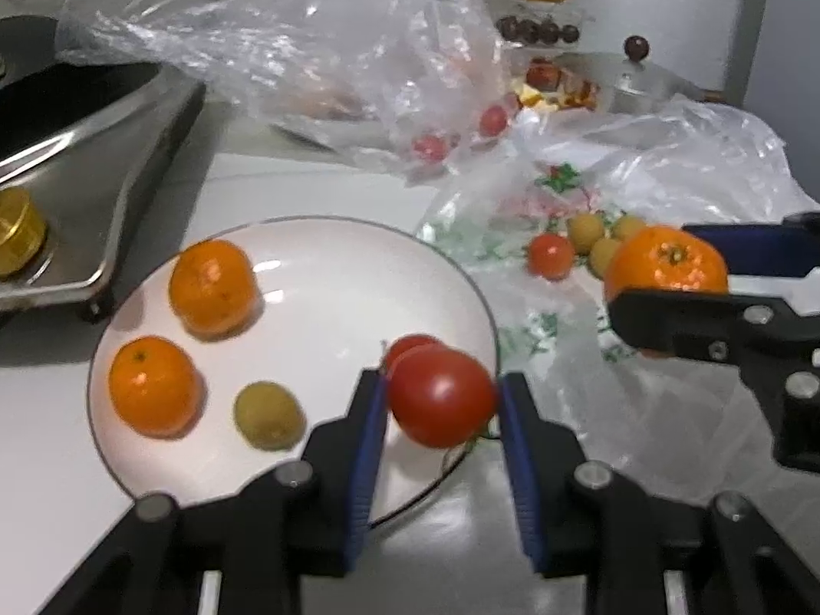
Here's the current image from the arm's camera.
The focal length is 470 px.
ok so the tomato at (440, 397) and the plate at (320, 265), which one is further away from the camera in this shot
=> I think the plate.
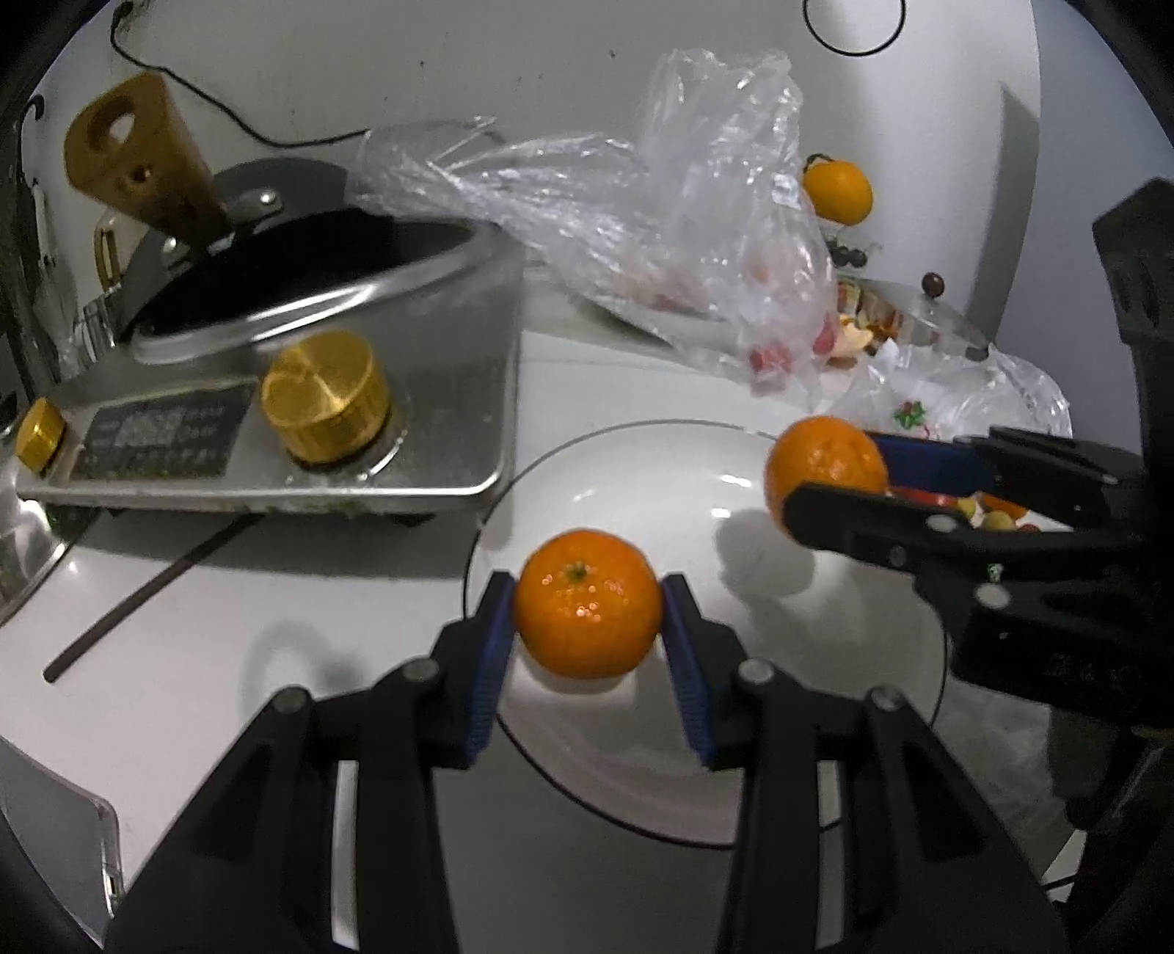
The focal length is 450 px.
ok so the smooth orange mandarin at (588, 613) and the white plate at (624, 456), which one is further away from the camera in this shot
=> I think the white plate.
